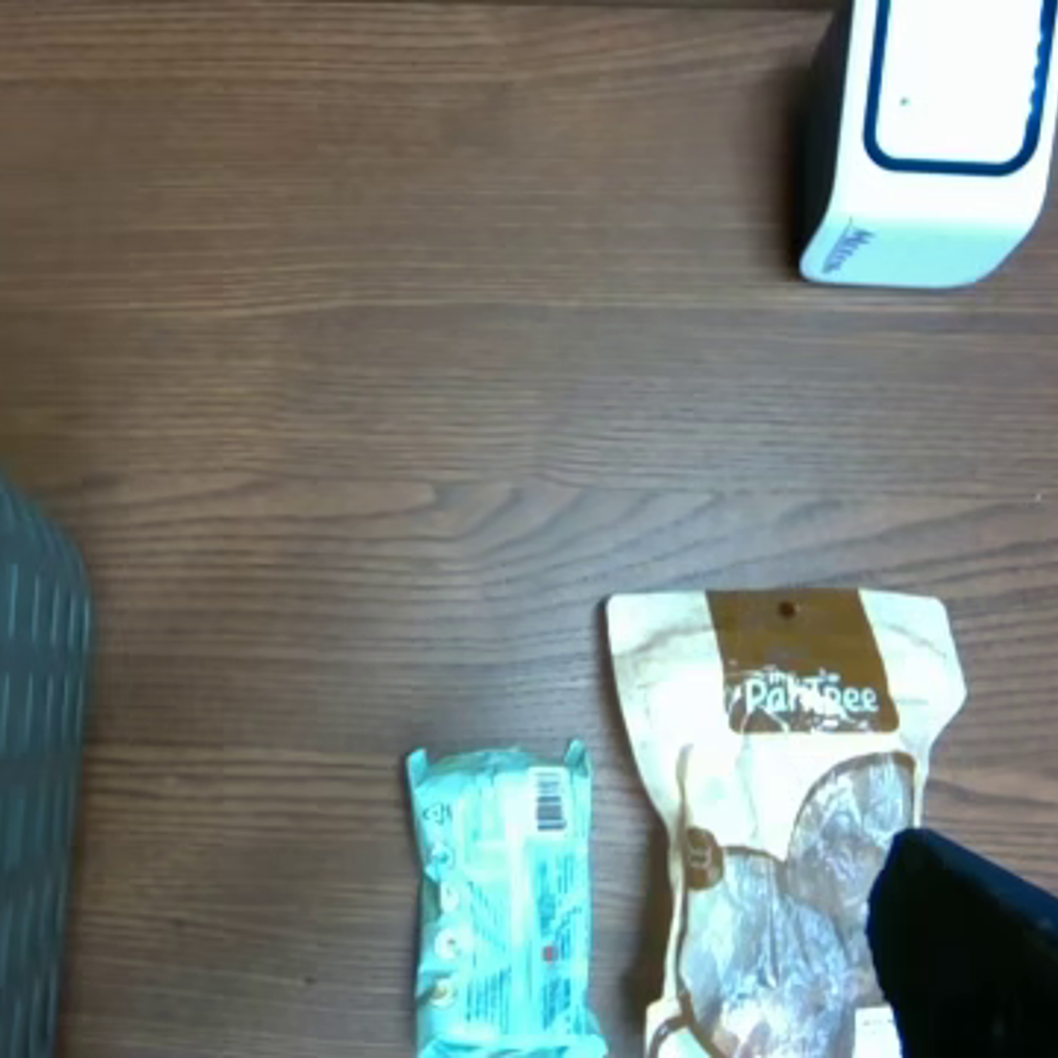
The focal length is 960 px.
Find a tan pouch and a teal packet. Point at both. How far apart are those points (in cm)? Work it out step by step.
Tan pouch: pixel (794, 689), depth ≈ 39.0 cm
Teal packet: pixel (501, 803), depth ≈ 39.5 cm
Difference in the image plane ≈ 12.9 cm
Depth difference = 39.5 - 39.0 = 0.5 cm
Total distance = √(difference in the image plane² + depth difference²) = √(12.9² + 0.5²) = 12.9 cm
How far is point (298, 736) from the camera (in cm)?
42.2
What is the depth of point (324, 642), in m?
0.43
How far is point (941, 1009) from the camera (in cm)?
8.4
